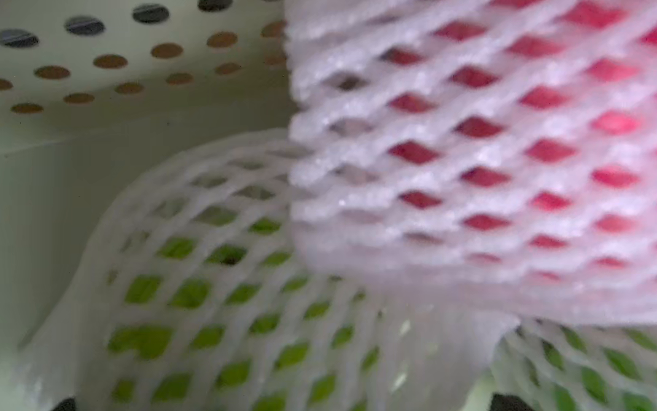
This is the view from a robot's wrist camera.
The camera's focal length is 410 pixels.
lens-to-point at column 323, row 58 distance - 6.9cm
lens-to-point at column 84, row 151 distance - 12.7cm
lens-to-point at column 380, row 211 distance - 7.1cm
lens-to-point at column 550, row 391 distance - 11.5cm
